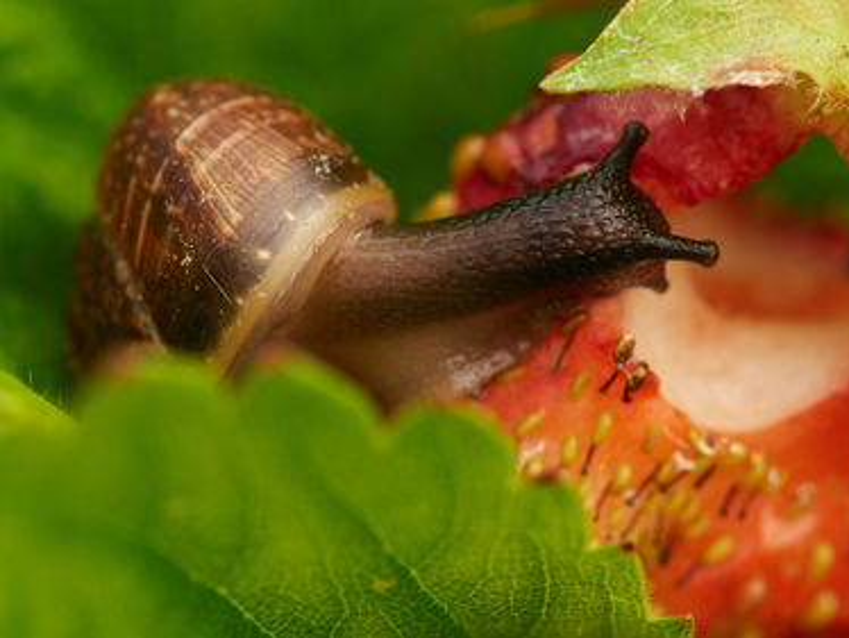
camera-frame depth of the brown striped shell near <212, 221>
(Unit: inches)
3.6 inches
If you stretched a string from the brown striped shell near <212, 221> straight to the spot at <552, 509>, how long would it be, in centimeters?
2.6 centimeters
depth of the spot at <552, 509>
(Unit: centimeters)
7.3 centimeters
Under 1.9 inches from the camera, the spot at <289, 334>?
no
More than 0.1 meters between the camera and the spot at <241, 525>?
no
